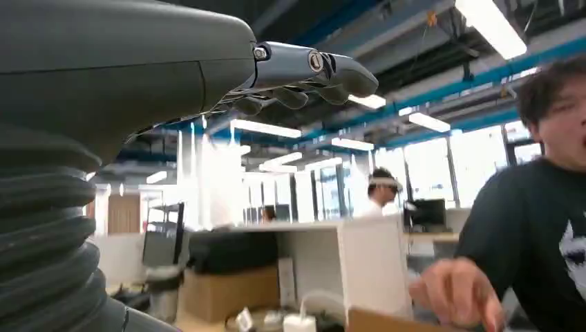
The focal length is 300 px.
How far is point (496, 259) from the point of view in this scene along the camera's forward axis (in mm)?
597

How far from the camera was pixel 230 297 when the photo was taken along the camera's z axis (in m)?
0.77

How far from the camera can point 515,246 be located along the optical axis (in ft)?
2.01

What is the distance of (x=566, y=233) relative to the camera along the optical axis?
1.927 feet

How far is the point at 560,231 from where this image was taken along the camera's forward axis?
592mm

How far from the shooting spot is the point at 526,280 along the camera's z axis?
2.036 ft

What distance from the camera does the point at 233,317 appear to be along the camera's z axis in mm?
766

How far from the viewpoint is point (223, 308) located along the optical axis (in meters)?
0.76

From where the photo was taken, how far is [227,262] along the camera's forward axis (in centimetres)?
78.4
